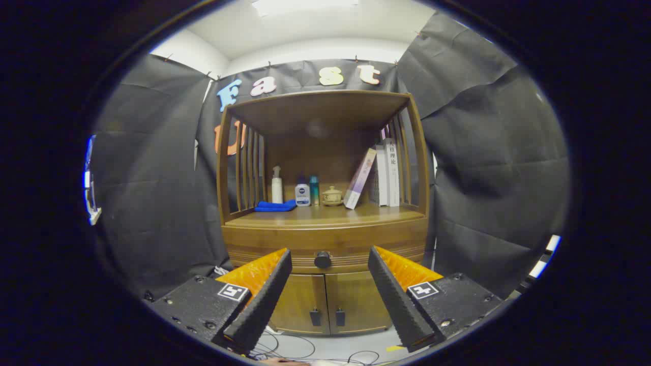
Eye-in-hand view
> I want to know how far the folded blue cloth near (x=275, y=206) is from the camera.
57.8 centimetres
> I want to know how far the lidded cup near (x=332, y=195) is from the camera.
64.9 centimetres
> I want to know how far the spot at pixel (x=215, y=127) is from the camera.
100.9 centimetres
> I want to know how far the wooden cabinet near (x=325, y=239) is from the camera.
36.9 centimetres
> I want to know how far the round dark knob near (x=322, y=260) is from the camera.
33.9 centimetres
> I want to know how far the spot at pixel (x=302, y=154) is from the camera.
73.6 centimetres
